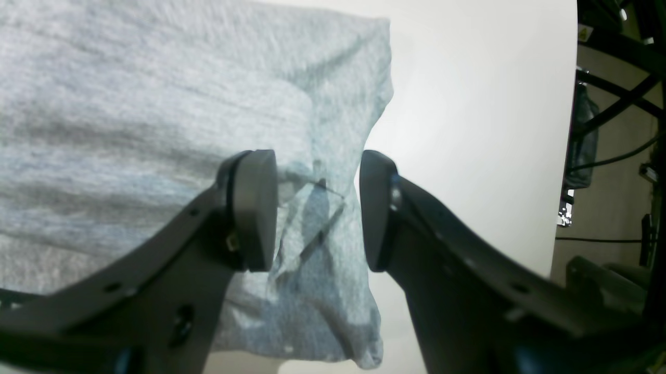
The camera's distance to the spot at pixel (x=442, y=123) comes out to 23 centimetres.
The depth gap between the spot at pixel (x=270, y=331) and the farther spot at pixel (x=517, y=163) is 10 centimetres.
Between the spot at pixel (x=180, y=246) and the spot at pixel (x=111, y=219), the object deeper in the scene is the spot at pixel (x=111, y=219).
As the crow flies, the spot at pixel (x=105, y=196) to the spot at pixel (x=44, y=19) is 8 centimetres.
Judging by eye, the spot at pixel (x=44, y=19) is 12 centimetres from the camera.
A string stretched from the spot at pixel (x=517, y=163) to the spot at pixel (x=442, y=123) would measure 9 centimetres.
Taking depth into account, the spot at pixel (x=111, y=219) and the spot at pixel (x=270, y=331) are 10 centimetres apart.
